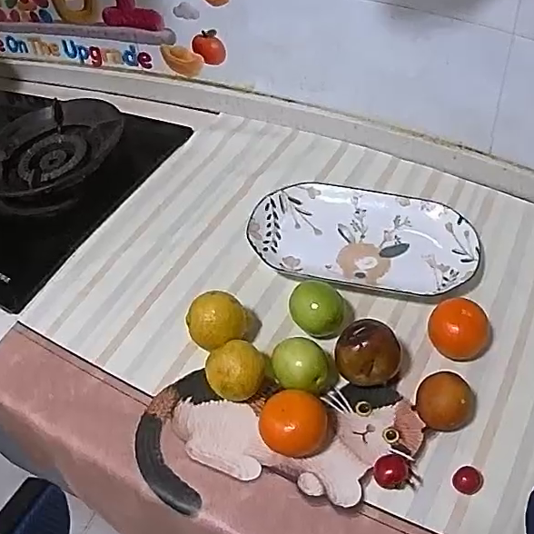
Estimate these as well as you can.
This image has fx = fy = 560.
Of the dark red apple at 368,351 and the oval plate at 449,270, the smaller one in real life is the dark red apple.
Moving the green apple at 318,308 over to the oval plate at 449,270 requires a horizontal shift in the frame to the right.
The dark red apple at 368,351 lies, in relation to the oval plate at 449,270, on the left side of it in the image.
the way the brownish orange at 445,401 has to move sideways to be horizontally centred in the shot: left.
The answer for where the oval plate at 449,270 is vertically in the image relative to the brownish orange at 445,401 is up.
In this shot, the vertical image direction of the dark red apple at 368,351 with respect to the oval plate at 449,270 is down.
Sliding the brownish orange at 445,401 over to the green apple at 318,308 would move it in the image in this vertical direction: up.
